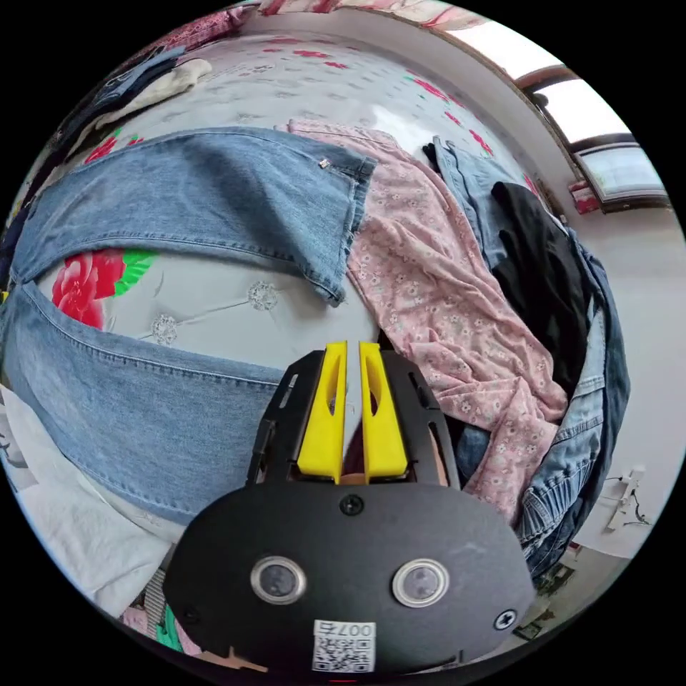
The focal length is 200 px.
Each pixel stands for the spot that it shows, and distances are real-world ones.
The distance separating the point at (179, 245) and the point at (185, 389) is roughly 16.5 cm.
The point at (456, 320) lies at roughly 25.0 cm from the camera.
The point at (378, 250) is at a depth of 24.1 cm.
The distance between the lens and the point at (179, 245) is 17.0 cm.
